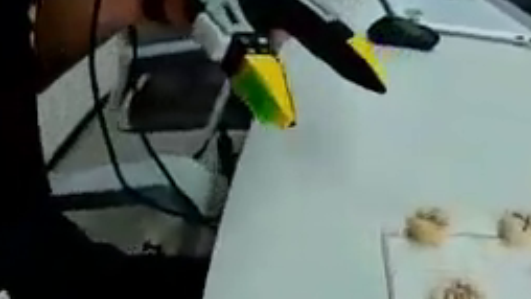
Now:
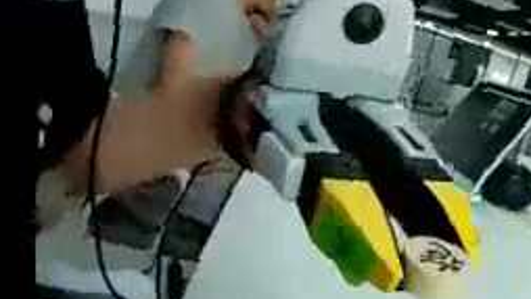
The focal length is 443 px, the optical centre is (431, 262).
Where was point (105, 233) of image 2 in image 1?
[142, 123]
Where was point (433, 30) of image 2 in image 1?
out of view
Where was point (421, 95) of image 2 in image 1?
out of view
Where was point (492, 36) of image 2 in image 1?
out of view
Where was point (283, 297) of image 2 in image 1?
[353, 162]
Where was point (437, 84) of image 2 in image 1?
out of view
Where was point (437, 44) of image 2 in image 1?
out of view
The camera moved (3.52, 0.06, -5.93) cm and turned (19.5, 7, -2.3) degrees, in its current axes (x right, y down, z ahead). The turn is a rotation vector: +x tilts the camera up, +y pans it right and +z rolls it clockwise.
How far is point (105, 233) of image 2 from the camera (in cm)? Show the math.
In image 1: (142, 123)
Lens distortion: too large to triangulate
Estimated depth ~ 83.6 cm
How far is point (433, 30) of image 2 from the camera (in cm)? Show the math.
In image 1: out of view, so can't triangulate
Estimated depth ~ 551.3 cm
